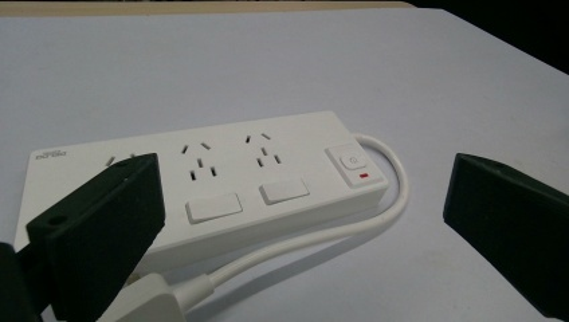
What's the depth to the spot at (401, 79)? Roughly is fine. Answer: Depth: 0.37 m.
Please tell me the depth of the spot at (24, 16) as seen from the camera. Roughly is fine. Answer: Close to 0.31 m.
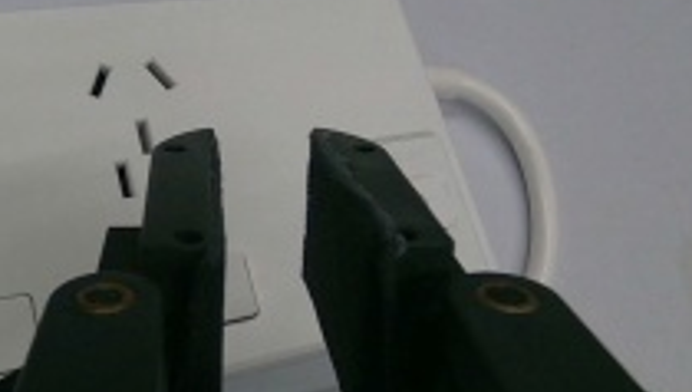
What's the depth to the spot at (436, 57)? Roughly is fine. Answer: Depth: 0.22 m.
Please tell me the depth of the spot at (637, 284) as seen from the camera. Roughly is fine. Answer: Close to 0.23 m.
